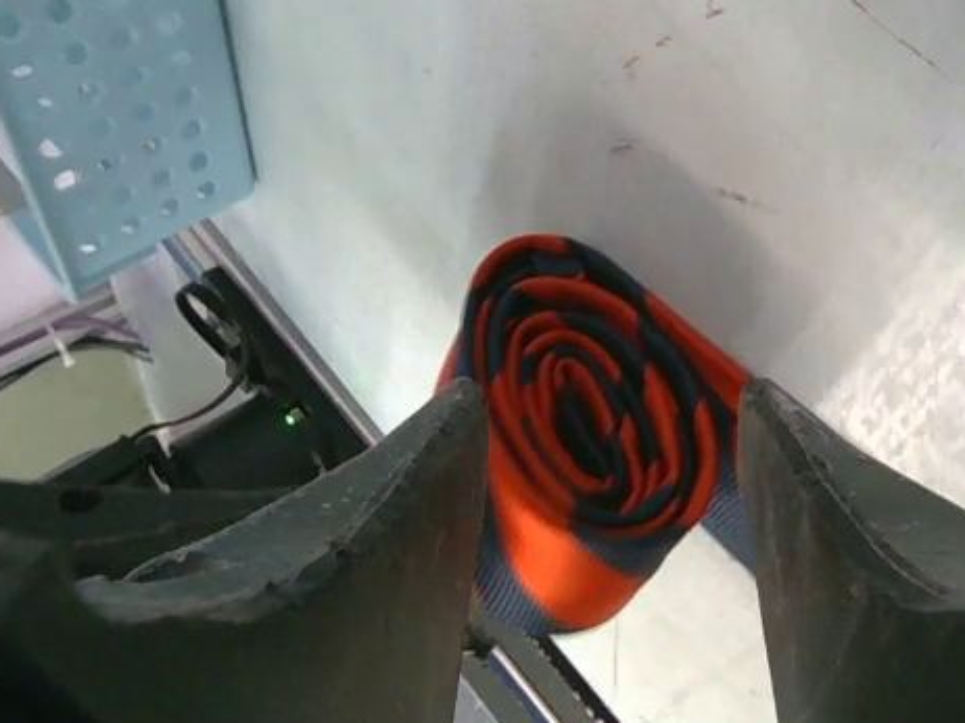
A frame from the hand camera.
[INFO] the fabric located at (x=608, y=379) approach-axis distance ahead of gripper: 3.3 centimeters
